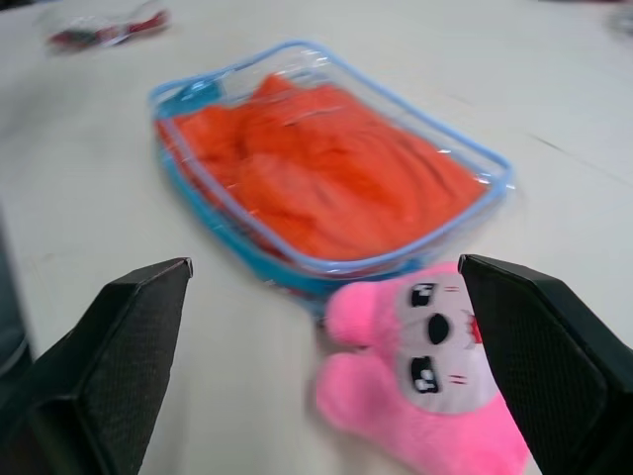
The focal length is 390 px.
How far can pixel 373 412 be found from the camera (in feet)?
0.557

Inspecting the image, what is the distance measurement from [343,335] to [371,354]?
0.017 metres

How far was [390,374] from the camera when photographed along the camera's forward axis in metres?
0.172

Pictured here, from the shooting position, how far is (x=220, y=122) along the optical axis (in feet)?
1.007

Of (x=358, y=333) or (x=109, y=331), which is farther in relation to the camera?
(x=358, y=333)

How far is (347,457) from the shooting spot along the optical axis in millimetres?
173

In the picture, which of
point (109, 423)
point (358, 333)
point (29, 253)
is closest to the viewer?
point (109, 423)

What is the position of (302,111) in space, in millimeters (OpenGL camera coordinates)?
(-6, 104, -315)

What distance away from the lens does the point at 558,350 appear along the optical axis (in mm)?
64

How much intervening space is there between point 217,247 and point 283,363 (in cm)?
9.2

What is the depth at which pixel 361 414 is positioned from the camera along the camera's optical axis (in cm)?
17.2

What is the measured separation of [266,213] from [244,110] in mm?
118

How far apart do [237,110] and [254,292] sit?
169 millimetres

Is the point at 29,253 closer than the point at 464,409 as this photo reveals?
No

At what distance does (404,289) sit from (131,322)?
5.40 inches

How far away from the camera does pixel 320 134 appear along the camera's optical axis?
296 mm

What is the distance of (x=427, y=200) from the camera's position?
0.257m

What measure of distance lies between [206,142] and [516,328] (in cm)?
26.5

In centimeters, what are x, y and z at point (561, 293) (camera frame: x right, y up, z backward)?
(4.6, -1.0, -7.0)

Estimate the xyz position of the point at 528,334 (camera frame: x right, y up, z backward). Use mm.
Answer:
(40, -17, -71)

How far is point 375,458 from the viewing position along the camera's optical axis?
0.563ft

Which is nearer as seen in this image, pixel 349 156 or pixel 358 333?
pixel 358 333

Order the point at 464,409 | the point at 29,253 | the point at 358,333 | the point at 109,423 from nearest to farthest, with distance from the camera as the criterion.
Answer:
the point at 109,423
the point at 464,409
the point at 358,333
the point at 29,253
